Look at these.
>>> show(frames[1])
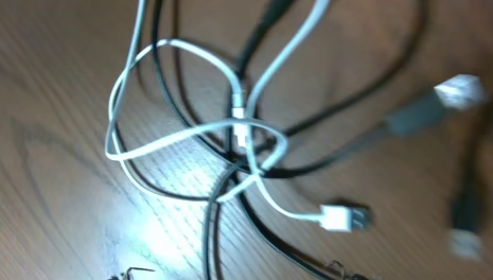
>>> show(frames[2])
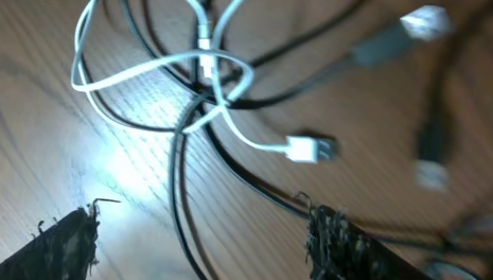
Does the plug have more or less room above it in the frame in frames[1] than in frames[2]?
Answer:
more
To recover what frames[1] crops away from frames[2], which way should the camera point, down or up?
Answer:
down
